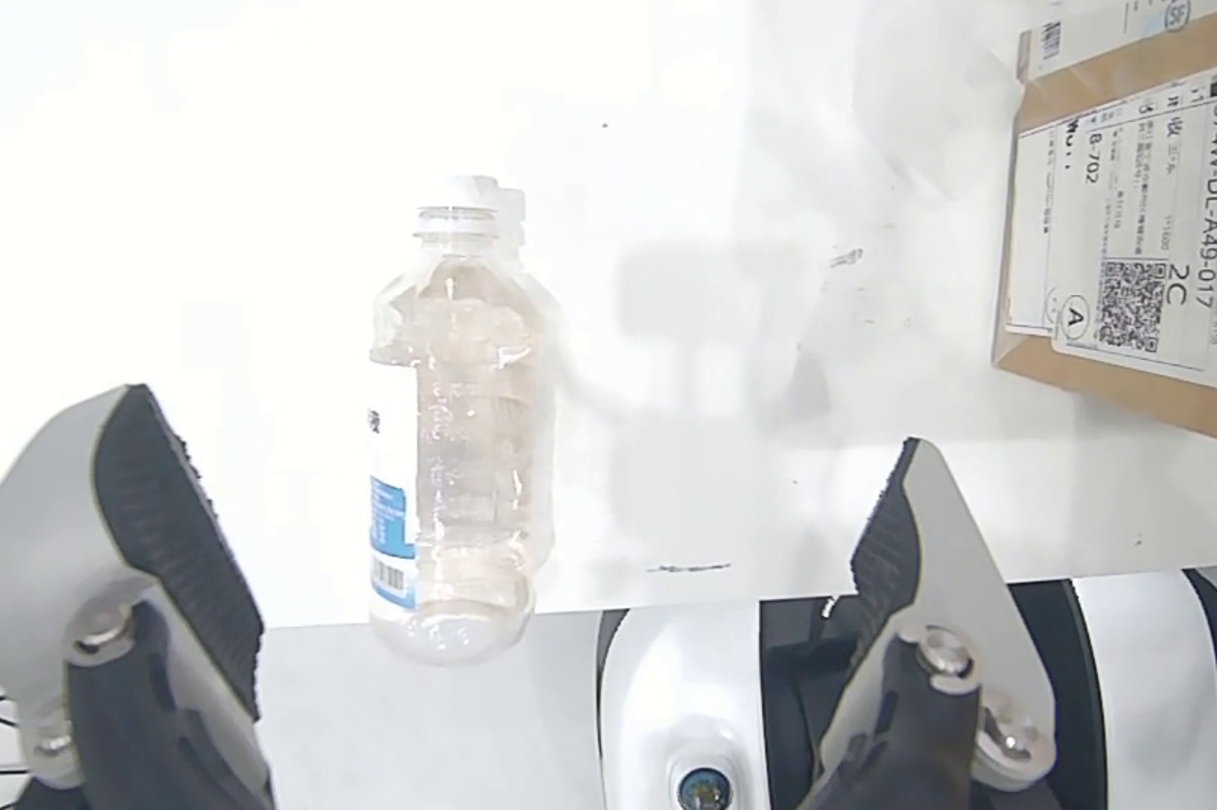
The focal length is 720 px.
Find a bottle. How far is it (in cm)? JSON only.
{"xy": [461, 356], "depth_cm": 27.3}
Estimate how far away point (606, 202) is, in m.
0.29
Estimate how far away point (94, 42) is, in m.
0.29
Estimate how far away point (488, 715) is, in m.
1.05
